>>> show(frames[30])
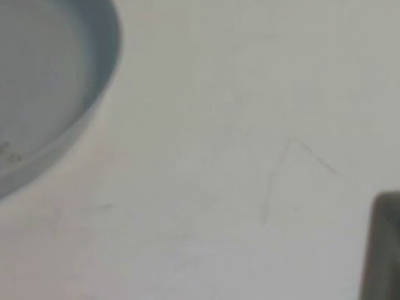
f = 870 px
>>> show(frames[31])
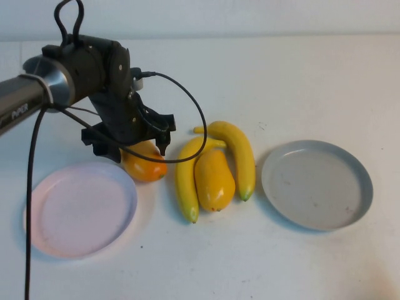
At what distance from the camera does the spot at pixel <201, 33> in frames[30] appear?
38.7 centimetres
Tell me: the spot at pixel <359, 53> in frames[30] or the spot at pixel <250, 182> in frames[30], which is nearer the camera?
the spot at pixel <250, 182> in frames[30]
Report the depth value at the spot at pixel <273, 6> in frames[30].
40.3 centimetres
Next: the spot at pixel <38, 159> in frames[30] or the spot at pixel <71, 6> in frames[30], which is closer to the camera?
the spot at pixel <38, 159> in frames[30]
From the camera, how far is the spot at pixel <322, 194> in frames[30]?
32.3 centimetres
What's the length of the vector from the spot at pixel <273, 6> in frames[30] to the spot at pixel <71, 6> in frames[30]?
9.3 centimetres
